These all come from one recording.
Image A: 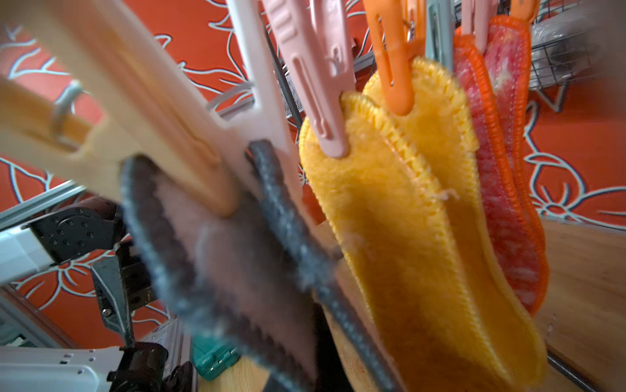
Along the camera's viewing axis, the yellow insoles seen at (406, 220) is 4 inches out.
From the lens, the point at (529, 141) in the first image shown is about 16 inches away.
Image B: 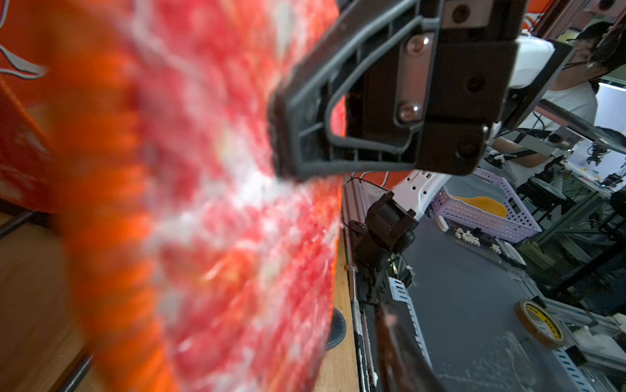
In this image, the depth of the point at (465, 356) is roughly 18 inches.
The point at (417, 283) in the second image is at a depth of 22 inches.
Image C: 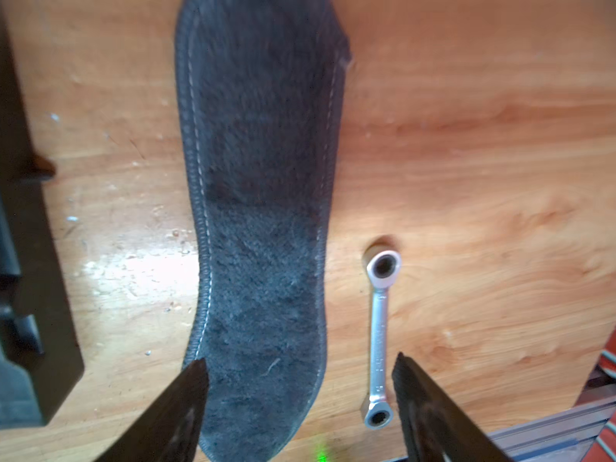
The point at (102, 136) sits 4 inches from the camera.
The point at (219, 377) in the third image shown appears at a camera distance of 6 inches.
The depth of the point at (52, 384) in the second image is 9 inches.
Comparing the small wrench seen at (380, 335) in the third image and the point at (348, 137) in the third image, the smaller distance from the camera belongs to the point at (348, 137) in the third image.
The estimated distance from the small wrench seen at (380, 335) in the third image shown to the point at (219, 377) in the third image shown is 4 inches.
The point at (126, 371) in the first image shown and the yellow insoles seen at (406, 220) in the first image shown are 18 inches apart.
